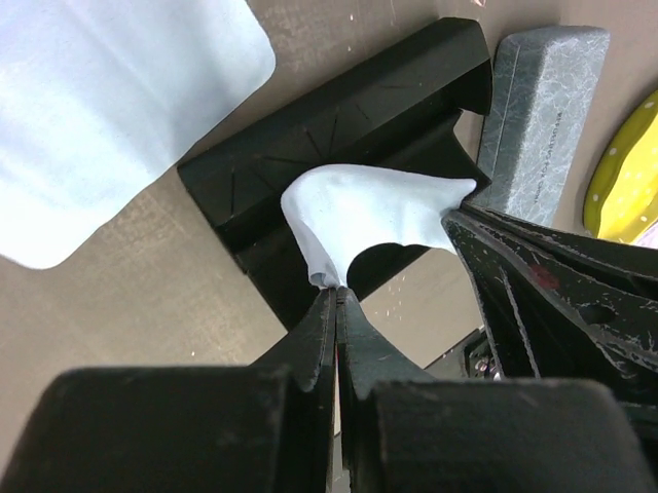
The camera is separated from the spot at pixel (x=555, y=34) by 230 millimeters.
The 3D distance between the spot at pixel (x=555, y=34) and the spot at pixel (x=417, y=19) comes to 88 millimeters.
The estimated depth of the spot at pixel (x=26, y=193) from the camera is 153 millimeters.
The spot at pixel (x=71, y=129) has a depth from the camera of 151 millimeters.
